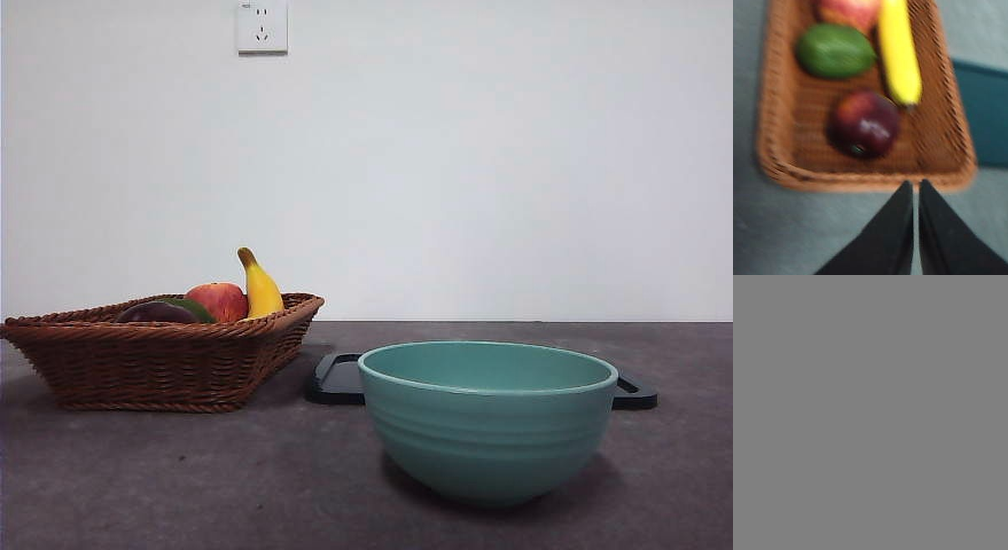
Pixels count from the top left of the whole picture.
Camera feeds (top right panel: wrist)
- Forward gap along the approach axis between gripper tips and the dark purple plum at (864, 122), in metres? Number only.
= 0.204
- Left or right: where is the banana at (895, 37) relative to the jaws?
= left
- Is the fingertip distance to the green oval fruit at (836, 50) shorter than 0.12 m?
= Nope.
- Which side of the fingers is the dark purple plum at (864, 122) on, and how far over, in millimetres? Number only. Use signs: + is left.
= 47
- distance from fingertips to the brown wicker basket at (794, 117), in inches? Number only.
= 10.4
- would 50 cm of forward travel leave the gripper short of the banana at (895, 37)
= Nope.
